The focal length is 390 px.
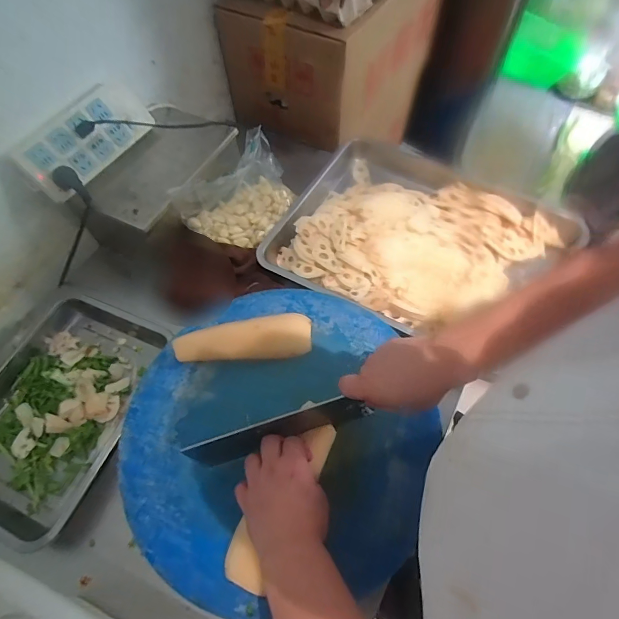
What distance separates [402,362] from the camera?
42.4 cm

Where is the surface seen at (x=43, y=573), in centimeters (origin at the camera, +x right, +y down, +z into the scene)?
(-37.3, 37.0, 55.1)

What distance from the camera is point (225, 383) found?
56.8 cm

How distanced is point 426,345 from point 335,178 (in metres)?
0.556

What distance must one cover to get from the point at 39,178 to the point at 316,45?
552 mm

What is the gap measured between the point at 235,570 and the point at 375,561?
6.24 inches

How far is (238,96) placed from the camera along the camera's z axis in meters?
0.950

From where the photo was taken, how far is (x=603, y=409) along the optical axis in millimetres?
211

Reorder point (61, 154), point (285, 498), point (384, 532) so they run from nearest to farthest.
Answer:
point (285, 498) < point (384, 532) < point (61, 154)

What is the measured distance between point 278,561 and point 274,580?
1.5 centimetres

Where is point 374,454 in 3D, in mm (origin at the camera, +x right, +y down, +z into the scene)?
(84, 188, 510)

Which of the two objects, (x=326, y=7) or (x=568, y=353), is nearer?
(x=568, y=353)

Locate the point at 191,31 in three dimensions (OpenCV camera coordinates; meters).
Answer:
(-0.239, -0.562, 0.796)

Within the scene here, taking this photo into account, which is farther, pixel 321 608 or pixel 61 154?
pixel 61 154

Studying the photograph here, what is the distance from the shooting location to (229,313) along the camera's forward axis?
2.006ft

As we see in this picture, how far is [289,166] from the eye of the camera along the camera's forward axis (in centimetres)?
92.4

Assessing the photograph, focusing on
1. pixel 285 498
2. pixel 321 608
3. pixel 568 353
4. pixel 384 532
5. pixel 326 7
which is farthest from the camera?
pixel 326 7

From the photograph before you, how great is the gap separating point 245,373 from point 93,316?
0.336 meters

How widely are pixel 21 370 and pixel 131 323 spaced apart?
22.1 cm

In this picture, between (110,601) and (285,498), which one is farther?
(110,601)

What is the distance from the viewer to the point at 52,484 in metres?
0.595

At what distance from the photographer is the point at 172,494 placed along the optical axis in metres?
0.495

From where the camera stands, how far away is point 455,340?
398mm
